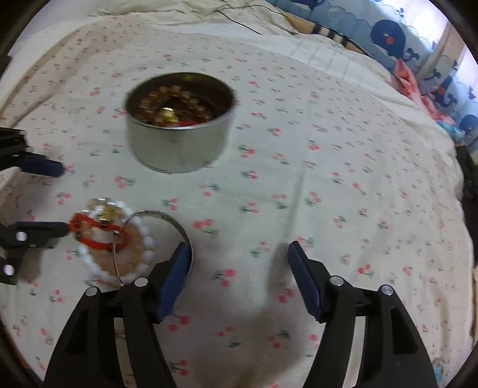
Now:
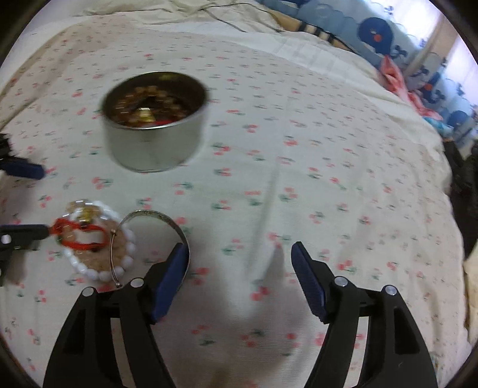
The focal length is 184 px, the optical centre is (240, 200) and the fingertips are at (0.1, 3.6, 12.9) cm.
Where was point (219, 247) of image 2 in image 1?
[247, 249]
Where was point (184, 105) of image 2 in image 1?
[208, 107]
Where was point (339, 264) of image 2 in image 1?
[359, 268]
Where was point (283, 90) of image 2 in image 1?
[303, 94]
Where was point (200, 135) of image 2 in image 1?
[225, 137]
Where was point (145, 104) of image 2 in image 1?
[170, 104]
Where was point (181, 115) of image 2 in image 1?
[207, 116]
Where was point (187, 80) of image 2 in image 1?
[211, 81]
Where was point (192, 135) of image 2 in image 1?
[219, 137]
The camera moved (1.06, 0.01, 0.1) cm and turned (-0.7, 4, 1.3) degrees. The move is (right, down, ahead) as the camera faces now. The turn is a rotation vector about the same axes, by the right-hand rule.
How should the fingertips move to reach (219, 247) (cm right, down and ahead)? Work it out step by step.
Same point in image 1: (247, 249)
Lens distortion: small
Without the rotation = (247, 249) rotated by (0.7, -4, -1.3) degrees = (235, 247)
Parallax in x = 235 - 219 = 16 px
Pixels from centre = 235 - 240 = -5 px
Depth = (focal length × move right - pixels from centre × move ahead) / parallax = (184 × 1.06 - (-5) × 0.1) / 16 = (195.04 - (-0.5)) / 16 = 195.54 / 16 = 12.2 cm
Right of the camera = (x - centre x) × depth / focal length = (219 - 240) × 12.2 / 184 = -1.4 cm
Down from the camera = (y - centre y) × depth / focal length = (247 - 200) × 12.2 / 184 = 3.1 cm
From the fingertips = (right, down, depth) - fingertips = (-1.4, 3.1, 12.2) - (0.1, 3.6, 12.9) = (-1.5, -0.5, -0.7) cm
Between the fingers? yes
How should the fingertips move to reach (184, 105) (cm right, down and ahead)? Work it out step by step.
Same point in image 1: (208, 107)
Lens distortion: too large to triangulate
Depth ≈ 15.6 cm
Right of the camera ≈ -5.4 cm
Down from the camera ≈ -9.2 cm
From the fingertips = (right, down, depth) - fingertips = (-5.4, -9.2, 15.6) - (0.1, 3.6, 12.9) = (-5.5, -12.8, 2.7) cm
Between the fingers? no
